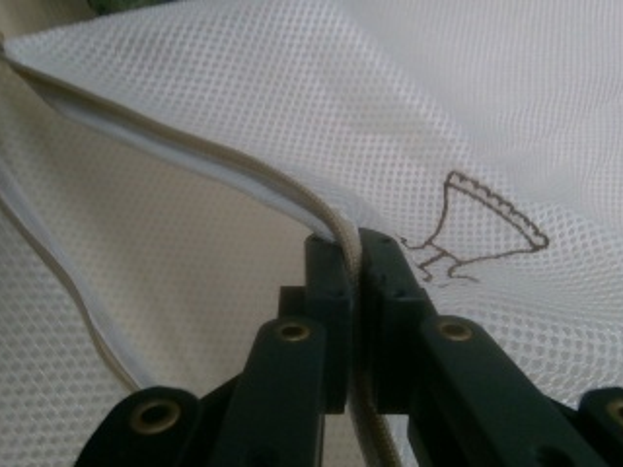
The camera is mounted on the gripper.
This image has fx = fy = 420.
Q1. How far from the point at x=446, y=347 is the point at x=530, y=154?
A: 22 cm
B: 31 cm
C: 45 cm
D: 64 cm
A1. A

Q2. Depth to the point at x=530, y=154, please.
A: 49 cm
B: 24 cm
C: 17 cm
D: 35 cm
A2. B

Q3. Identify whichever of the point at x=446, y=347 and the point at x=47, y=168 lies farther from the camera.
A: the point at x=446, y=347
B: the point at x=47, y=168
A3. B

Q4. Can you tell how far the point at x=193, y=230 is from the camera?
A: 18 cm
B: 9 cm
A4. A

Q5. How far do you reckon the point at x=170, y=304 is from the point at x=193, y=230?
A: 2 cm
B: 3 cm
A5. B

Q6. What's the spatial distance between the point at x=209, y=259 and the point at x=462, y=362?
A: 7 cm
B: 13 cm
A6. B

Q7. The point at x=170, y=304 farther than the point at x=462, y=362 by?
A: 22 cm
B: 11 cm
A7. B

